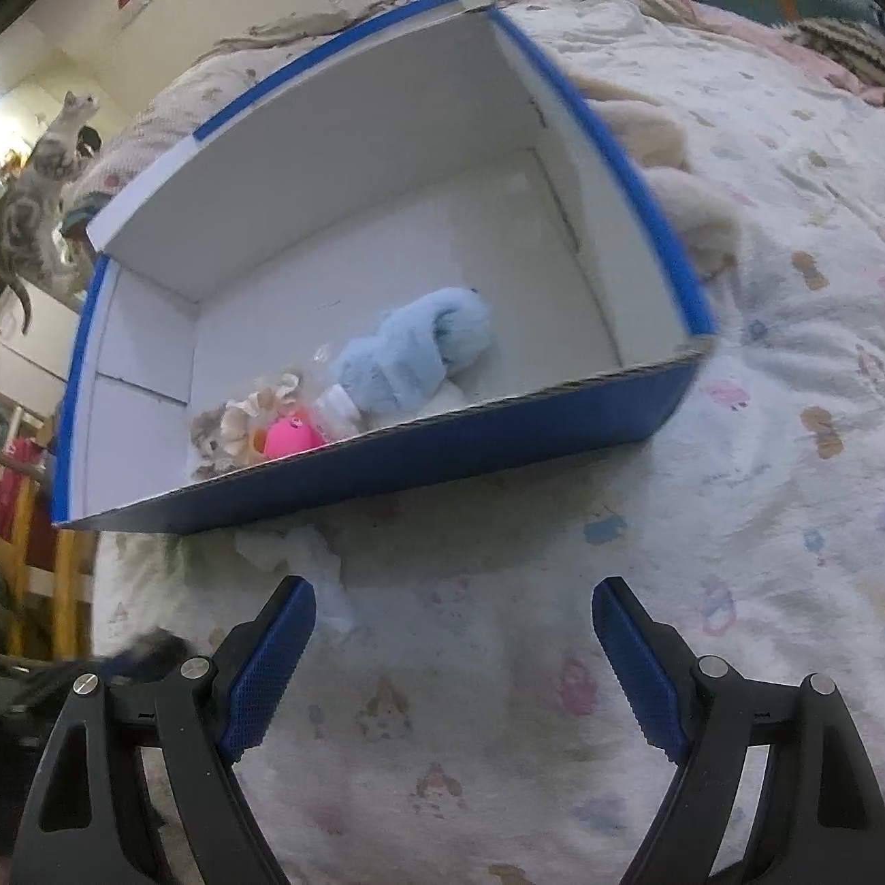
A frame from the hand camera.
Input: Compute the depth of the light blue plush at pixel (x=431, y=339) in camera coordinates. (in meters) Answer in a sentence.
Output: In this image, the depth of the light blue plush at pixel (x=431, y=339) is roughly 0.165 m.
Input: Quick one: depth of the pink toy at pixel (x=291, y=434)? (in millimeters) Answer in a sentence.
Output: The pink toy at pixel (x=291, y=434) sits 207 mm from the camera.
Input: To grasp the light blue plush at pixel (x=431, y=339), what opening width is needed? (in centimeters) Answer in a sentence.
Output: The estimated width of the light blue plush at pixel (x=431, y=339) is 3.8 cm.
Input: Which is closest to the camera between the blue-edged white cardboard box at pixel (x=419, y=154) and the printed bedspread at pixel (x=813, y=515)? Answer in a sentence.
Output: Looking at the blue-edged white cardboard box at pixel (x=419, y=154) and the printed bedspread at pixel (x=813, y=515), what sits nearer the lens is the printed bedspread.
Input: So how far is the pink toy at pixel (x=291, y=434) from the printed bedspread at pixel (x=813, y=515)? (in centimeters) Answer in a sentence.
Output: The distance of the pink toy at pixel (x=291, y=434) from the printed bedspread at pixel (x=813, y=515) is about 26.1 cm.
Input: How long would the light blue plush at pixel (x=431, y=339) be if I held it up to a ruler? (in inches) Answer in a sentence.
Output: The maximum extent of the light blue plush at pixel (x=431, y=339) is roughly 2.9 in.
